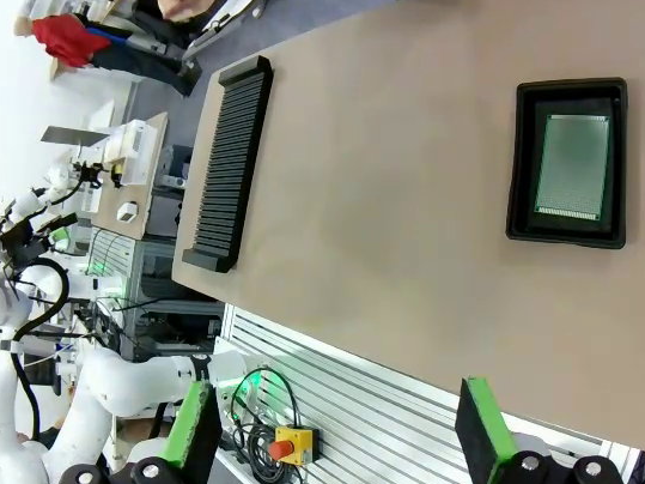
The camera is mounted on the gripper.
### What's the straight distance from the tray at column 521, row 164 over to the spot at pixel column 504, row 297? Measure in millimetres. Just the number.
157

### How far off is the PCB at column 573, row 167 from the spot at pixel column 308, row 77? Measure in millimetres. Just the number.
560

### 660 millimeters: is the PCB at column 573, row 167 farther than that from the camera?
no

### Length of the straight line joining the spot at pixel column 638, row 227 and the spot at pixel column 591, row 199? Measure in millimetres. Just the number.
61

